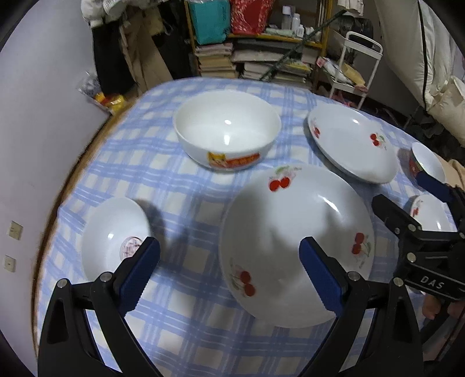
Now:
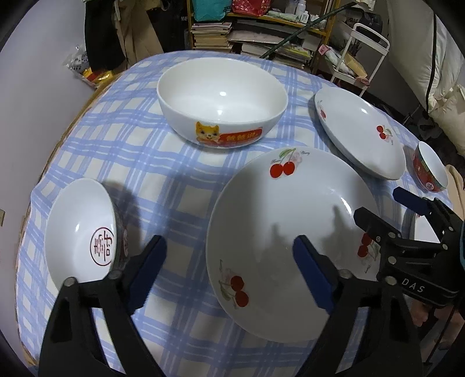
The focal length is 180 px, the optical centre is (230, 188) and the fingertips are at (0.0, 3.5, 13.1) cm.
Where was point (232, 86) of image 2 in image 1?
[235, 116]
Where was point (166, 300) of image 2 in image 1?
[187, 294]
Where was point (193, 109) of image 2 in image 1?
[204, 139]
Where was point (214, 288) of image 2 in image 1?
[227, 282]
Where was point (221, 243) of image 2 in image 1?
[231, 245]
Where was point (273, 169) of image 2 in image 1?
[271, 184]
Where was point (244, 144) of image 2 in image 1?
[247, 166]
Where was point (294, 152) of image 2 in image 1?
[288, 169]
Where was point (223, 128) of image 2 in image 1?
[228, 155]
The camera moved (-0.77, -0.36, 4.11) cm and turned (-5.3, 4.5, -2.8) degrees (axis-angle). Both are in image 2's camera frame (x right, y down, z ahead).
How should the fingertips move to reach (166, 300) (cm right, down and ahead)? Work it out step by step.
In image 1: (187, 294)
Lens distortion: too large to triangulate
Estimated depth ≈ 13.2 cm
Right of the camera ≈ -5.7 cm
Down from the camera ≈ 10.0 cm
From the fingertips = (right, down, depth) - fingertips = (-5.7, 10.0, 13.2) - (0.0, 3.5, 13.1) = (-5.7, 6.5, 0.1) cm
Between the fingers? no
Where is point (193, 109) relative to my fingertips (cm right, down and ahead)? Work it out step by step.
In image 1: (204, 139)
Lens distortion: small
Without the rotation = (204, 139) rotated by (5.3, -4.5, 2.8) degrees = (191, 118)
Shift in y = 118 - 109 = 9 px, too small to triangulate
Estimated depth ≈ 19.9 cm
Right of the camera ≈ -4.4 cm
Down from the camera ≈ -9.6 cm
From the fingertips = (right, down, depth) - fingertips = (-4.4, -9.6, 19.9) - (0.0, 3.5, 13.1) = (-4.4, -13.1, 6.8) cm
Between the fingers? no
